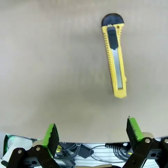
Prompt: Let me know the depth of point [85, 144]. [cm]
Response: Close to 48.8 cm.

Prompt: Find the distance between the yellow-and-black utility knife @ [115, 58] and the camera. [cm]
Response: About 20.5 cm from the camera.

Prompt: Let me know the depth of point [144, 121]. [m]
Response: Depth: 0.244 m.

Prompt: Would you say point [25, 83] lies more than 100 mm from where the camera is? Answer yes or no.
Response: yes

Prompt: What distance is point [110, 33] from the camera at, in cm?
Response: It's 18.7 cm away.

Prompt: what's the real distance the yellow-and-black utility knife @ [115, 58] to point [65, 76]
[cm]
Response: Roughly 9.6 cm in a straight line.

